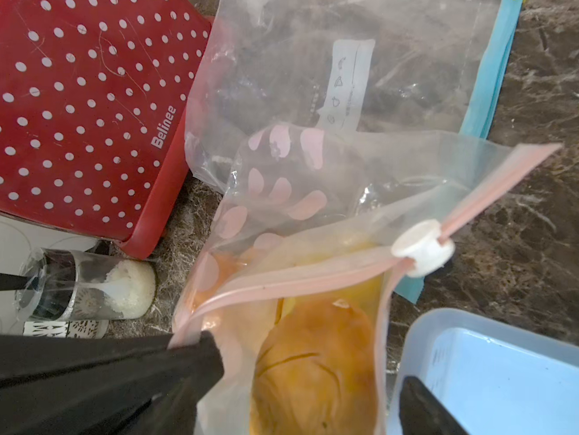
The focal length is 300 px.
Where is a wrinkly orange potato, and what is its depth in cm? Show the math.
Position in the image: (313, 403)
Opposite edges: (252, 393), (375, 393)
Apparent size = 375 - 252 = 123 px
Physical size ≈ 4.2 cm
Distance = focal length * physical size / apparent size = 300 * 4.2 / 123 = 10.2 cm
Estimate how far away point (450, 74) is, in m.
0.226
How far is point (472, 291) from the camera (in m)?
0.193
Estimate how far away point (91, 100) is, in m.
0.261
